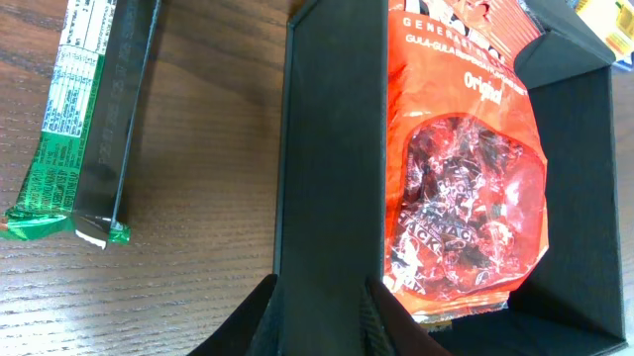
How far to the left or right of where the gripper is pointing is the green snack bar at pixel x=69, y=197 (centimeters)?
8.9 cm left
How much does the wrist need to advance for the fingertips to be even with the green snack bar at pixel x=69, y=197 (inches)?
1.2 in
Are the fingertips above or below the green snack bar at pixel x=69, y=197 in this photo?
Below
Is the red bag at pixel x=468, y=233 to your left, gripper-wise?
No
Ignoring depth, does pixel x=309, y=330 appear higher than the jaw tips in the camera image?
No
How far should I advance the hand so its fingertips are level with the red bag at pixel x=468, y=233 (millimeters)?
41 mm
